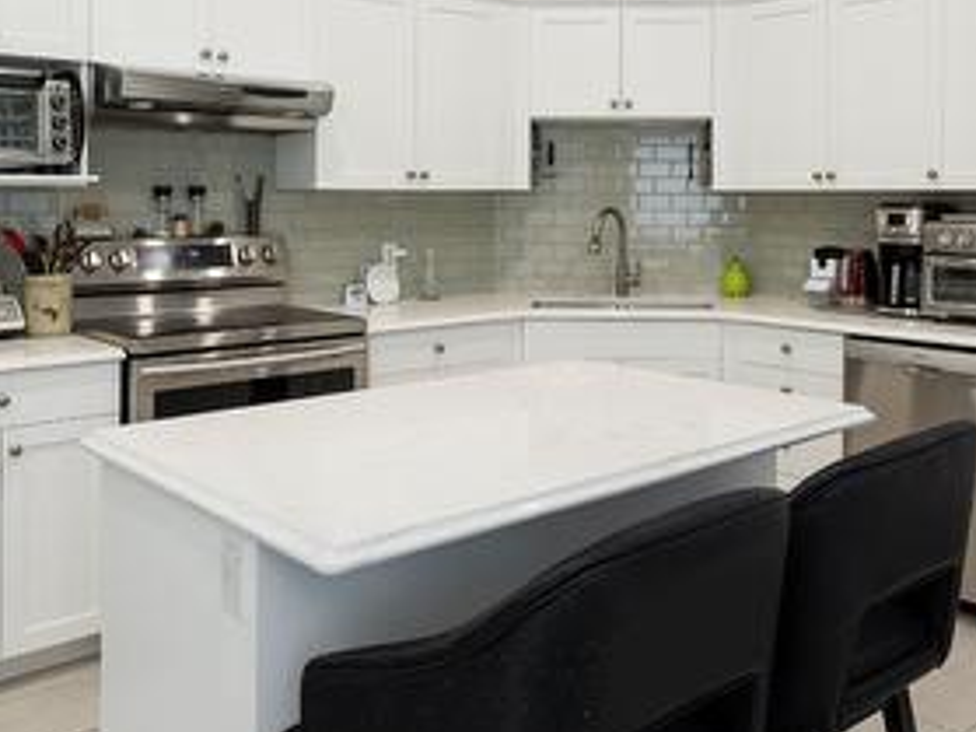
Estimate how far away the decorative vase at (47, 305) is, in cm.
344.9
